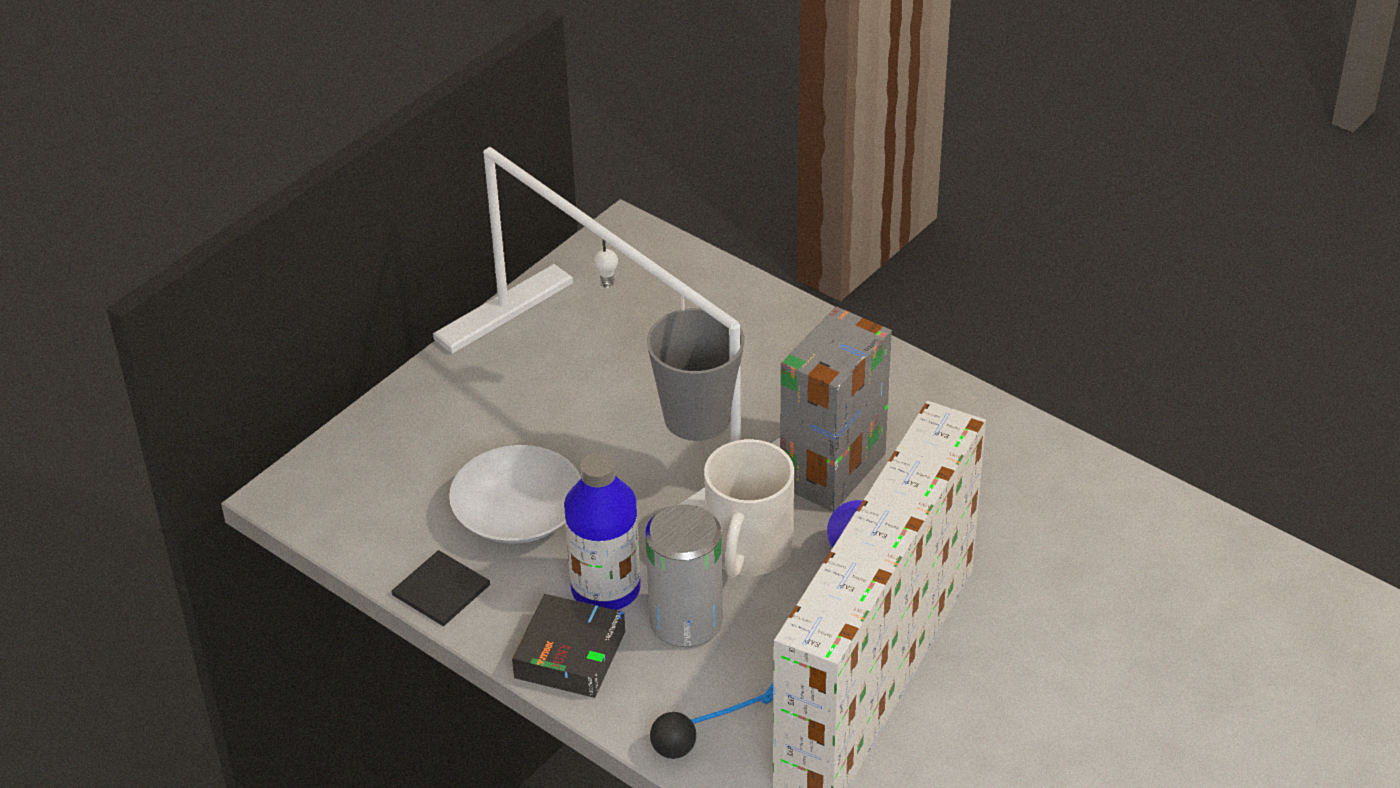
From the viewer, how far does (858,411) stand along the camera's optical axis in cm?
219.3

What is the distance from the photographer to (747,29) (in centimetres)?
443.8

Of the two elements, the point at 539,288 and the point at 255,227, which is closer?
the point at 255,227

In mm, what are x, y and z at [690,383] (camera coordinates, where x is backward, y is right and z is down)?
(-2125, -9, -9)

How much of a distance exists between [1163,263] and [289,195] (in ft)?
6.593

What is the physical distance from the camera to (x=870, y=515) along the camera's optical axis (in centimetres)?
196.4

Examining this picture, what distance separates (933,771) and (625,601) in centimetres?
32.7

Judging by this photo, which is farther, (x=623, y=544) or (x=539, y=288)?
(x=539, y=288)

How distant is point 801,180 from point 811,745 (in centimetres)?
192.9

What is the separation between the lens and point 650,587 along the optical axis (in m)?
2.091

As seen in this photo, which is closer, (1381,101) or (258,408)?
(258,408)

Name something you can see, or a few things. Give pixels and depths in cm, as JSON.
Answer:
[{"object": "cup", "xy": [694, 372], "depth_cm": 211.5}, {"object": "box", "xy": [569, 645], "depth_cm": 208.7}]

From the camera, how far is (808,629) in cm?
187.5

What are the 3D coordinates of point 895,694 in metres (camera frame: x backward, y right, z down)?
(-2.053, 0.169, 0.260)

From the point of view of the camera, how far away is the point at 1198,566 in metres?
2.180

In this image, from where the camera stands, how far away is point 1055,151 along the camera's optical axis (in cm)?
415.0

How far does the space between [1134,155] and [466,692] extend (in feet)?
5.809

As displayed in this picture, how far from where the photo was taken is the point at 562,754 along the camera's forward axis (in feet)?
10.499
